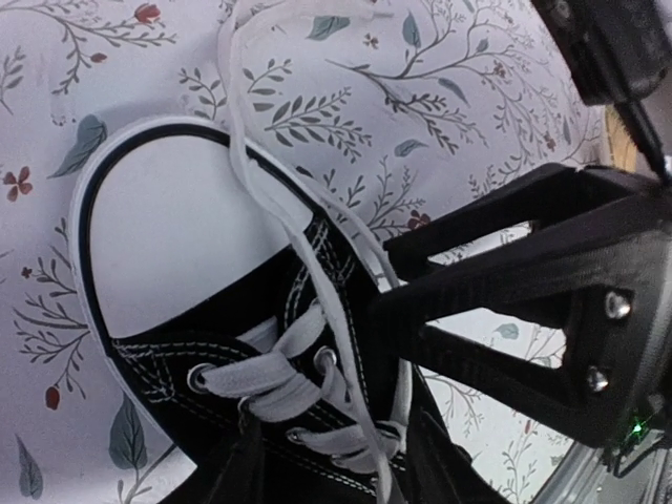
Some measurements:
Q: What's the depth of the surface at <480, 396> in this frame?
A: 18.1 centimetres
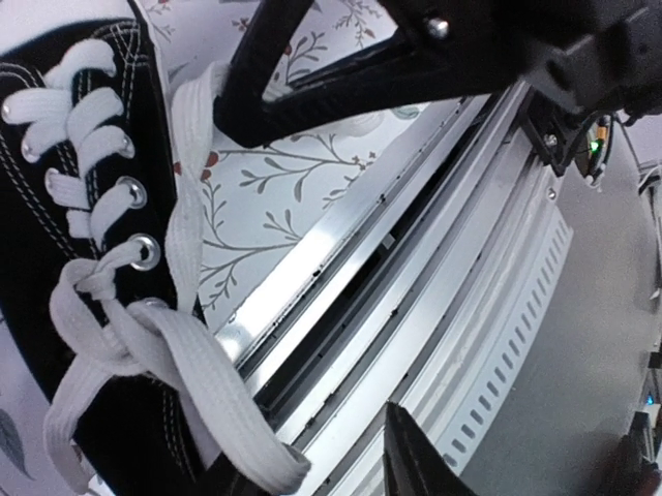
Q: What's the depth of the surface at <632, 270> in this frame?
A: 35.1 centimetres
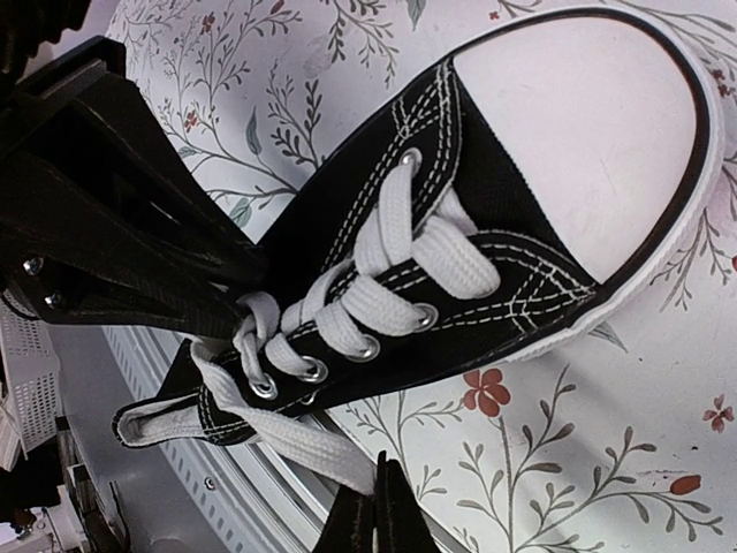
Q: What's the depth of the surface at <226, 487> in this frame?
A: 21.8 centimetres
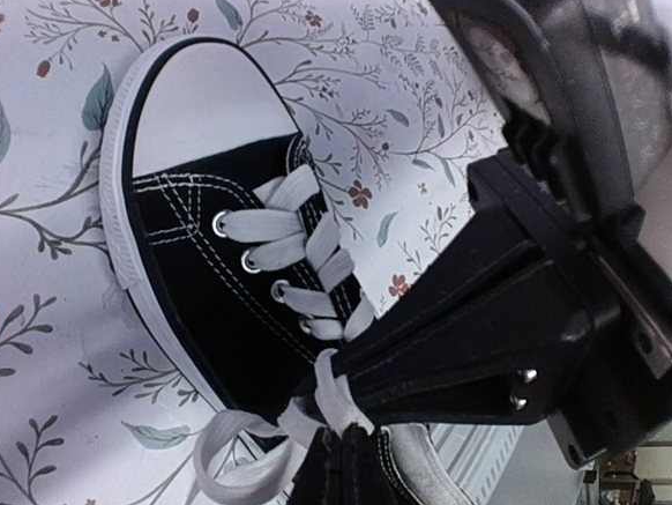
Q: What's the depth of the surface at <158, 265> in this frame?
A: 12.0 centimetres
